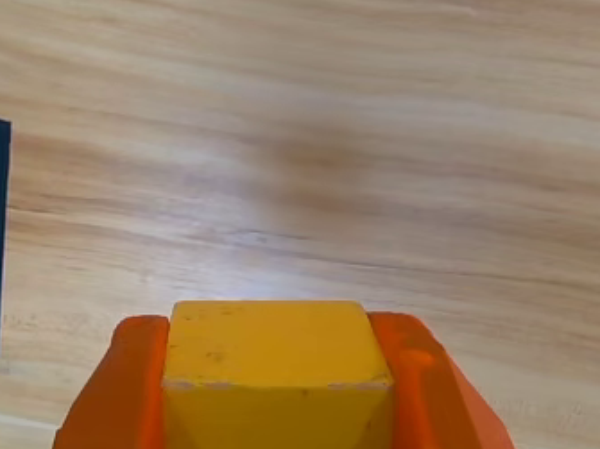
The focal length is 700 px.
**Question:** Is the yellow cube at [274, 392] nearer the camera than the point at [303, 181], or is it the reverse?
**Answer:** yellow cube at [274, 392]

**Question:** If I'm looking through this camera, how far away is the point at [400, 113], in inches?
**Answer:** 11

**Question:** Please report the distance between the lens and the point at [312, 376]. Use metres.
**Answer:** 0.12

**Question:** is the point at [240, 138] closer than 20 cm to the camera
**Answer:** Nope.

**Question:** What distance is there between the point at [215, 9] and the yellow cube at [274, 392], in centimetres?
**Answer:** 19

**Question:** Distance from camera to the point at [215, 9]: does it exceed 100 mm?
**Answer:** Yep.

